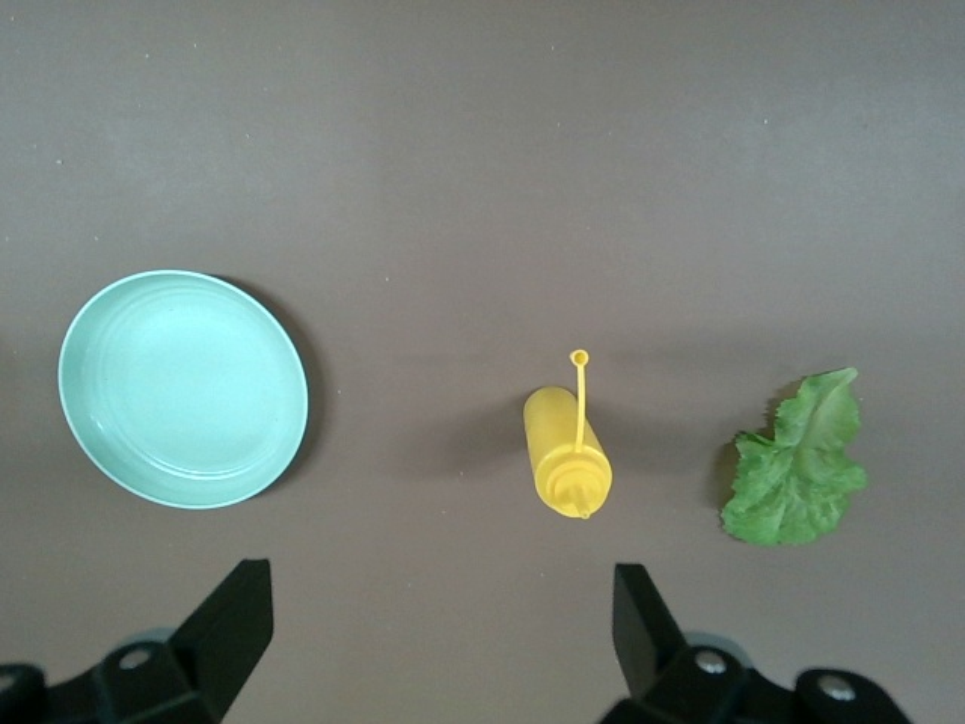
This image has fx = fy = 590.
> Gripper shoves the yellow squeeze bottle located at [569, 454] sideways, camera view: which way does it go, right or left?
right
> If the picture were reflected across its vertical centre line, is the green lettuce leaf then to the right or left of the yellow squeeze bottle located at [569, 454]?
left
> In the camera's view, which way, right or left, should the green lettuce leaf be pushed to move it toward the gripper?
left
